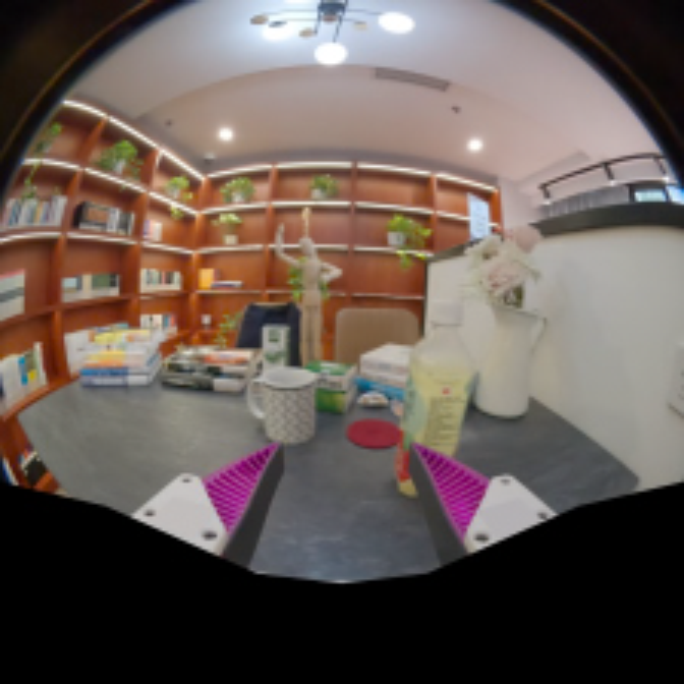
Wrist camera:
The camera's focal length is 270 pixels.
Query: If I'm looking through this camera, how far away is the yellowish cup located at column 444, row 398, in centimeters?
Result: Roughly 22.0 centimeters
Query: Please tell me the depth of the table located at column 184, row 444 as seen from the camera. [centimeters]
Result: Roughly 31.7 centimeters
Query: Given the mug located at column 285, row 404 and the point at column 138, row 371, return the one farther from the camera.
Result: The point at column 138, row 371
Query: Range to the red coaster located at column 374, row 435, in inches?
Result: Roughly 15.5 inches
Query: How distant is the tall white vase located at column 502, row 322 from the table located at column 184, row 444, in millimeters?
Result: Roughly 566 millimeters
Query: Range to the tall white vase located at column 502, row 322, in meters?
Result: Roughly 0.428 meters
